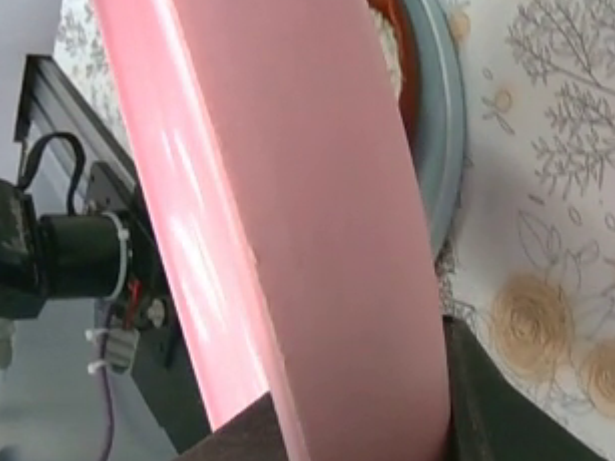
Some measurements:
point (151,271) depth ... 57 cm
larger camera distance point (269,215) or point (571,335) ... point (571,335)
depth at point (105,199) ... 64 cm
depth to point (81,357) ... 71 cm
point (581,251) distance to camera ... 27 cm
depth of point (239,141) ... 7 cm
